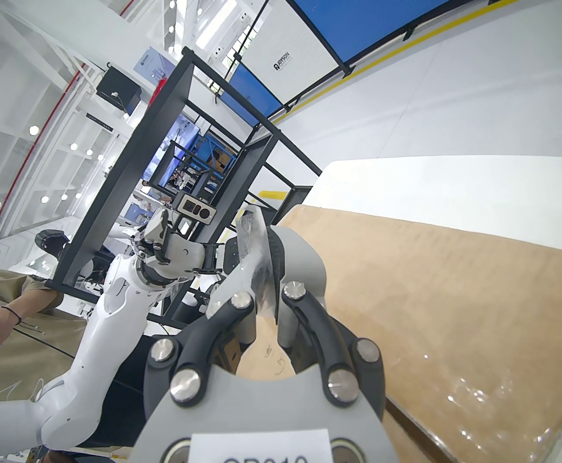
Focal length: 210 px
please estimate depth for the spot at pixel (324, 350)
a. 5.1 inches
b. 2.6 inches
b.
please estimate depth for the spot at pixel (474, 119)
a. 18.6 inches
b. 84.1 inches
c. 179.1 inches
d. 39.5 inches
d.
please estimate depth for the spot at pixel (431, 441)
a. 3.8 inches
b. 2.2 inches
a.
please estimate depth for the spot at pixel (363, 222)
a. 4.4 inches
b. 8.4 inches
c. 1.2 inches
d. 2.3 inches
b.
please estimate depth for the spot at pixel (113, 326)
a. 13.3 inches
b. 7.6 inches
a.
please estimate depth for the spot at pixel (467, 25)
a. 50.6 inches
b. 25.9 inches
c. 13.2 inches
a.
